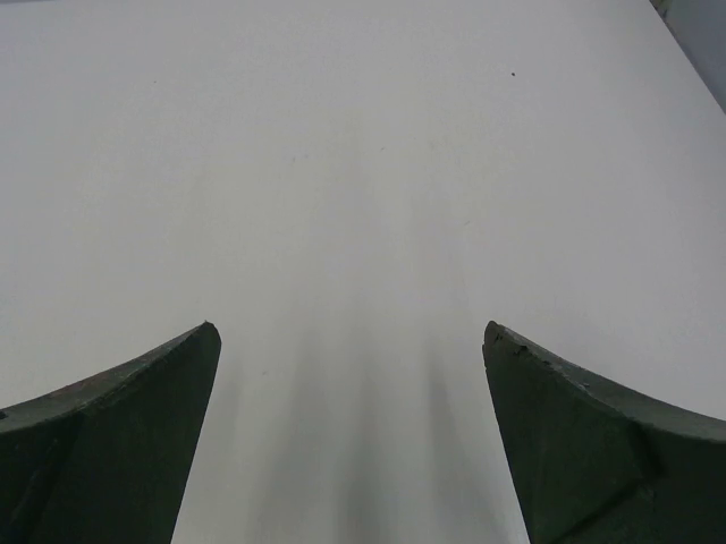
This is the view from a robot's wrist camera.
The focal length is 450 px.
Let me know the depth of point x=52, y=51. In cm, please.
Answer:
It's 39.7 centimetres away.
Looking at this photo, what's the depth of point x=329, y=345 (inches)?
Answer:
Depth: 8.8 inches.
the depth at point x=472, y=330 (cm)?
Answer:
Somewhere near 22.1 centimetres.
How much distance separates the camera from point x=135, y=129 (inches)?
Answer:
12.9 inches or so.
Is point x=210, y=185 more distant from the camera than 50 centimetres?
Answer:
no
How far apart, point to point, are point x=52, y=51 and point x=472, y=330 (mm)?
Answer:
Approximately 443 millimetres.
